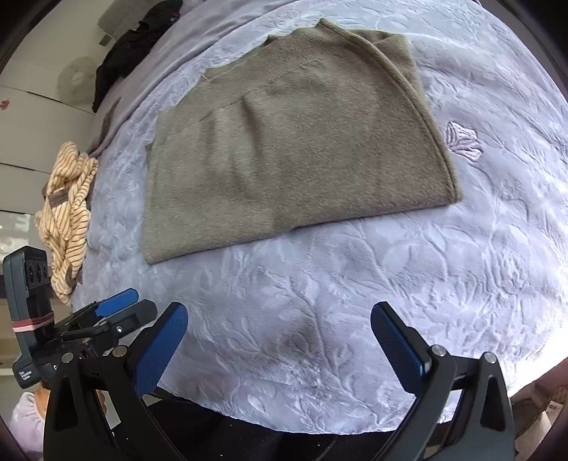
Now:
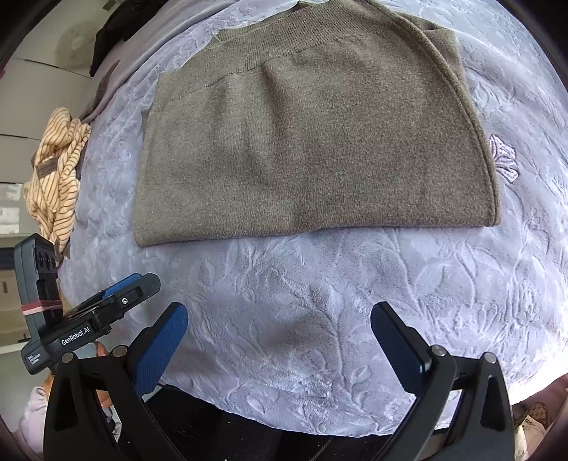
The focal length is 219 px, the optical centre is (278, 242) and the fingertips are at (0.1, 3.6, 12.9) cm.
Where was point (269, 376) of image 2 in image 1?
[263, 367]
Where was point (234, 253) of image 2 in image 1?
[228, 259]
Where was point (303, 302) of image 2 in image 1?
[285, 291]
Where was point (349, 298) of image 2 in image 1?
[324, 284]
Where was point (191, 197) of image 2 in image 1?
[191, 216]
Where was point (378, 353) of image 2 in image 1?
[356, 331]
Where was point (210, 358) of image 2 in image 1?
[211, 358]
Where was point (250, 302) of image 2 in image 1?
[242, 298]
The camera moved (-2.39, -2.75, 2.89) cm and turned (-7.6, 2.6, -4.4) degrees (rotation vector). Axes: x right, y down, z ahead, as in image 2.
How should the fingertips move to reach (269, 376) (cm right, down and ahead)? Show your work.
Match in image 1: (263, 367)
Lens distortion: too large to triangulate
Estimated depth ≈ 17.1 cm
Right of the camera ≈ -0.8 cm
Down from the camera ≈ 12.2 cm
From the fingertips = (right, down, depth) - fingertips = (-0.8, 12.2, 17.1) - (0.1, 3.6, 12.9) = (-0.9, 8.6, 4.2) cm
Between the fingers? no
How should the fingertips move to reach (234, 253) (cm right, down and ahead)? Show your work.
Match in image 1: (228, 259)
Lens distortion: small
With the camera's turn undone = (228, 259) rotated by (7.6, -2.6, 4.4) degrees = (217, 226)
Shift in y = 226 - 253 = -27 px
Pixels from centre = 226 - 242 = -16 px
Depth = (focal length * move down - pixels from centre * move ahead) / shift = (219 * (-2.75) - (-16) * 2.89) / (-27) = (-602.25 - (-46.24)) / (-27) = -556.01 / (-27) = 20.6 cm
Right of the camera ≈ -4.3 cm
Down from the camera ≈ 1.0 cm
From the fingertips = (right, down, depth) - fingertips = (-4.3, 1.0, 20.6) - (0.1, 3.6, 12.9) = (-4.4, -2.6, 7.7) cm
Between the fingers? no
